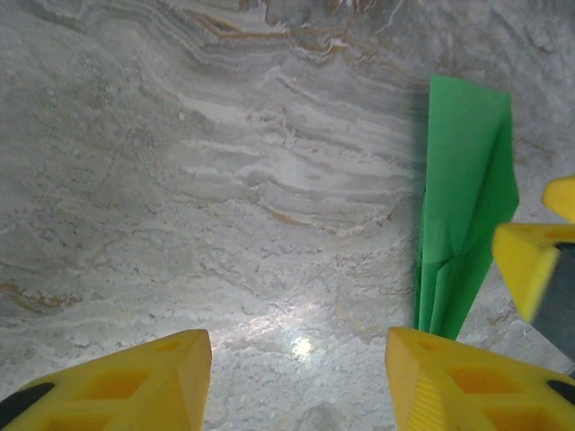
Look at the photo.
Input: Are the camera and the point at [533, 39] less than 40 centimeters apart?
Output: Yes
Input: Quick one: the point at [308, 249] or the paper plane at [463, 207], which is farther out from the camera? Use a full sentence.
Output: Of the paper plane at [463, 207] and the point at [308, 249], the one sitting further away is the paper plane at [463, 207].
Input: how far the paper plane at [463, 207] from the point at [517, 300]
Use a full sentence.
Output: distance from the paper plane at [463, 207] to the point at [517, 300] is roughly 7.6 centimeters
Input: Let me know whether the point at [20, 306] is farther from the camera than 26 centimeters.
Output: No
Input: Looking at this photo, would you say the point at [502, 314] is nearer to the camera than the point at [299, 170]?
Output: No
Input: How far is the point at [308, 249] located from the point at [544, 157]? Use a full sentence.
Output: The distance separating the point at [308, 249] and the point at [544, 157] is roughly 22.4 centimeters.
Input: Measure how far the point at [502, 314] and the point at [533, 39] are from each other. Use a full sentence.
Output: From the point at [502, 314] to the point at [533, 39] it is 20.0 centimeters.
